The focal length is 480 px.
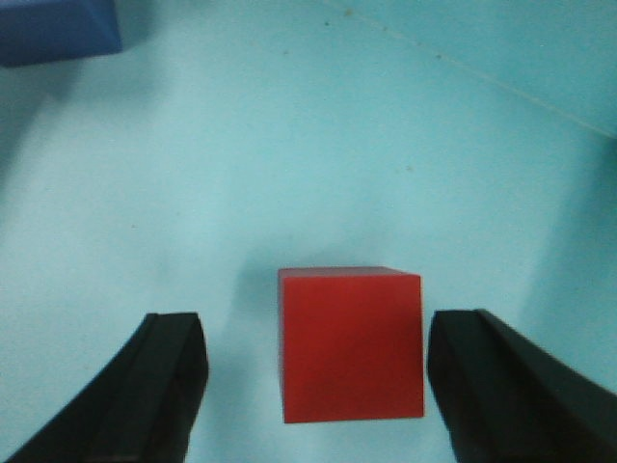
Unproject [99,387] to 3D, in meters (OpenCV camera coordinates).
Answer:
(-0.038, 0.031, 0.087)

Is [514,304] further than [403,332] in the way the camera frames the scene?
Yes

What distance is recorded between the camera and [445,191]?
162 mm

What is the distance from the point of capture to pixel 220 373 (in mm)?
153

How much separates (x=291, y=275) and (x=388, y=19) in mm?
91

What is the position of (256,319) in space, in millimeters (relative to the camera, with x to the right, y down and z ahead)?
(-17, 34, 154)

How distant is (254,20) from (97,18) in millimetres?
50

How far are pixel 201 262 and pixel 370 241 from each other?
5.6cm

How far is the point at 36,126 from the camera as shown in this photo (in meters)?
0.15

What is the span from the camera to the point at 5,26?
12.3 centimetres

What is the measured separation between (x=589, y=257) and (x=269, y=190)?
11.3cm

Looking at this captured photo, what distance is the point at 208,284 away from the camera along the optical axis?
15.3 centimetres

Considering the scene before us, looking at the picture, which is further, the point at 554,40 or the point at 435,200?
the point at 435,200

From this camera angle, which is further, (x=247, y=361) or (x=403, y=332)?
(x=247, y=361)

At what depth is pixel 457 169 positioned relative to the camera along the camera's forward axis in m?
0.16

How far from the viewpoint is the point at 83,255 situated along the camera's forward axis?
0.493 feet

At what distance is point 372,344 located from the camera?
122 mm

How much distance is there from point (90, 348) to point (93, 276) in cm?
2.3

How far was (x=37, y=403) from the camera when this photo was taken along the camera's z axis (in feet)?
0.49

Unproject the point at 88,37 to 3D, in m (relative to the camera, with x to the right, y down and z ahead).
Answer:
(-0.063, -0.051, 0.138)

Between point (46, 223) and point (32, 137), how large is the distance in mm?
27
